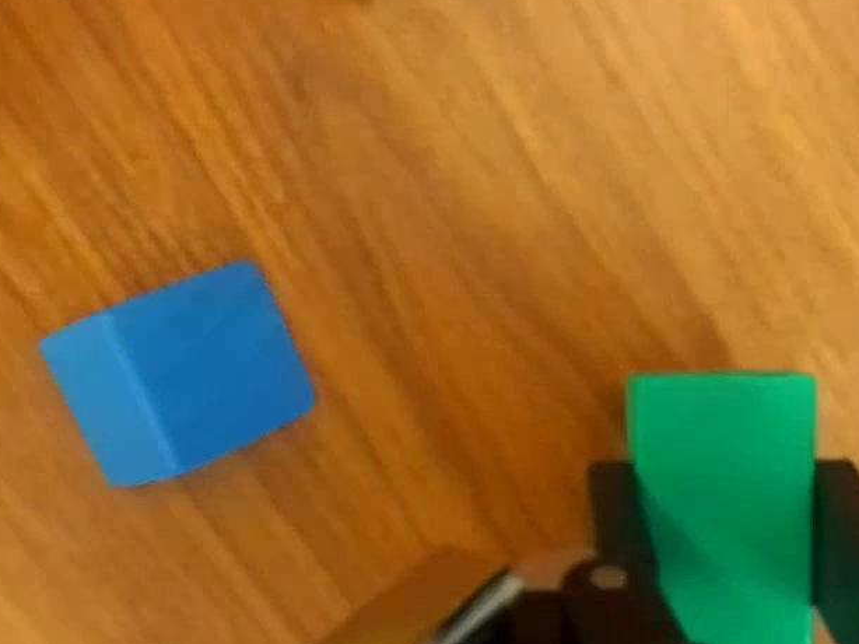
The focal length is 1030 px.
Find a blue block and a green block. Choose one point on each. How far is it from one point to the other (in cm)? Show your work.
Blue block: pixel (178, 373), depth ≈ 16.2 cm
Green block: pixel (719, 426), depth ≈ 15.5 cm
Gap in the image plane ≈ 8.5 cm
Depth gap = 16.2 − 15.5 = 0.7 cm
Total distance = √(gap in the image plane² + depth gap²) = √(8.5² + 0.7²) = 8.5 cm
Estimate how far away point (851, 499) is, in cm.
15.3
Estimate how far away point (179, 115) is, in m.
0.171
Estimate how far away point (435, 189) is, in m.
0.175
